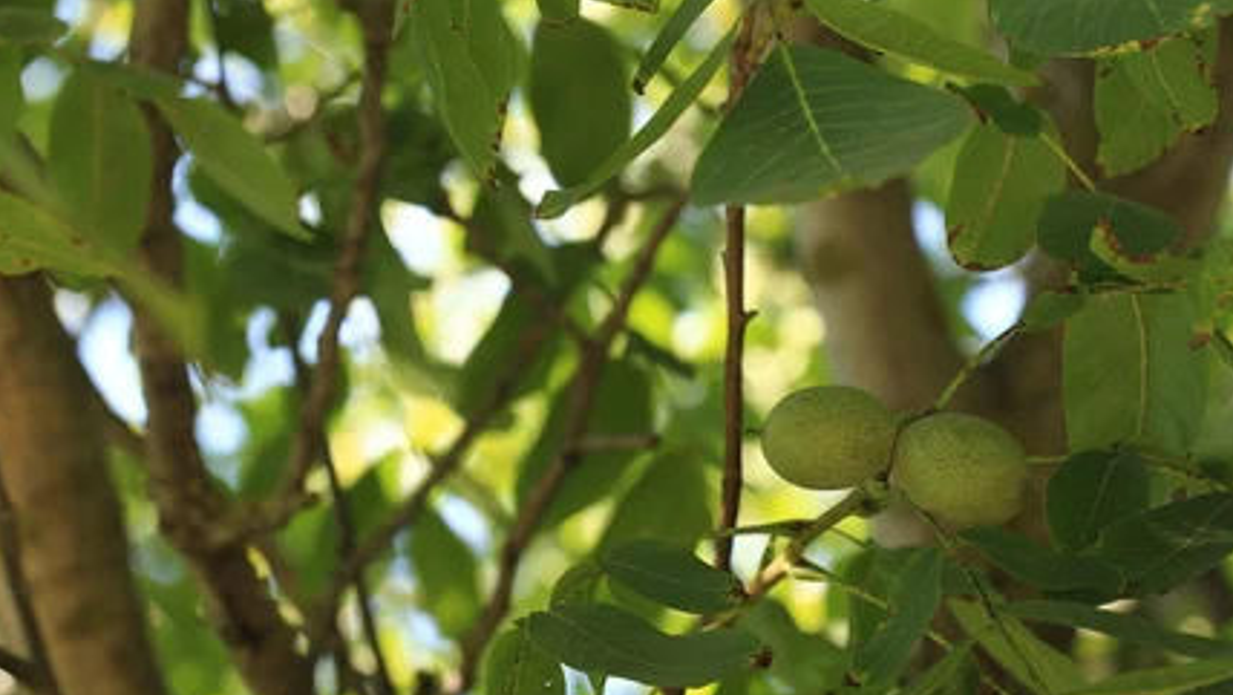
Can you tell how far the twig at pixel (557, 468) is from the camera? Approx. 55.0 in
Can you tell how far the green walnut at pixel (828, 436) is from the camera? Approx. 39.4 in
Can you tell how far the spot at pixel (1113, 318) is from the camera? Approx. 40.7 in
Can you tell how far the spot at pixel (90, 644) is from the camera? Approx. 55.0 in
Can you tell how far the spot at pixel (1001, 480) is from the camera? Approx. 39.0 in
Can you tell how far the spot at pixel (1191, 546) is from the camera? Approx. 38.1 in
